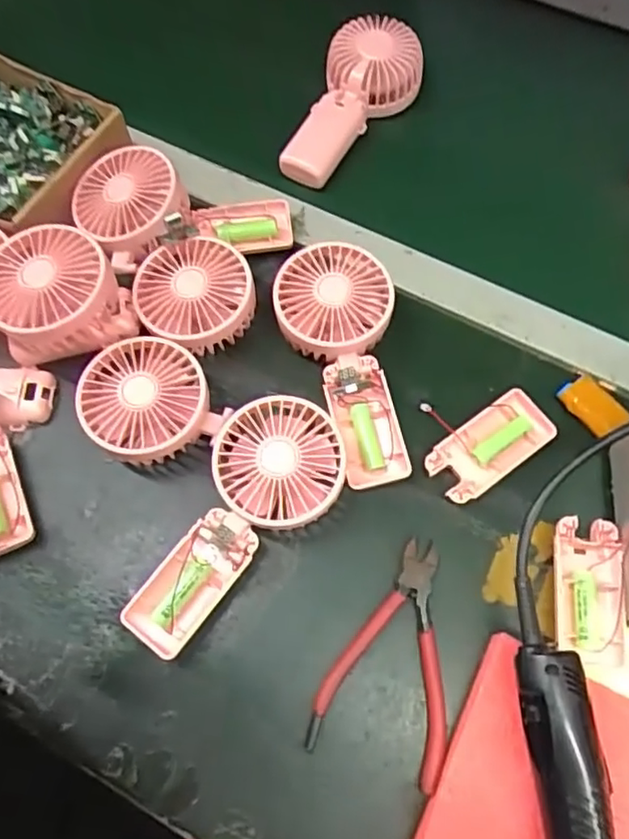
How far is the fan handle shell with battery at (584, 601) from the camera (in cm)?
41.8
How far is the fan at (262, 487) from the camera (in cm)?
42.7
